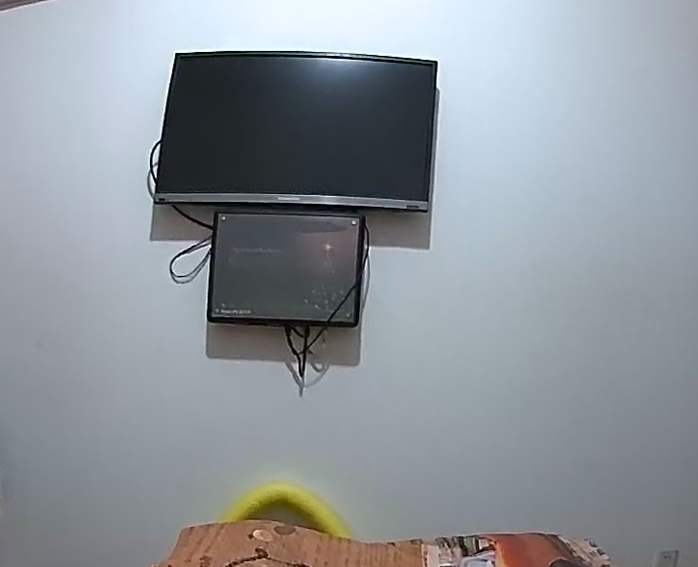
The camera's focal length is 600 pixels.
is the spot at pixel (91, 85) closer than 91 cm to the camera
No.
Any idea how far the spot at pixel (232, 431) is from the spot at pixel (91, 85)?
Around 114 cm.
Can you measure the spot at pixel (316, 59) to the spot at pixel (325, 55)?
Around 3 cm.
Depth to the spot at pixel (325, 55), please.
Around 162 cm.
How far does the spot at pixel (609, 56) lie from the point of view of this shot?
Around 173 cm.
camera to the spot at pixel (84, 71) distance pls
Around 168 cm.
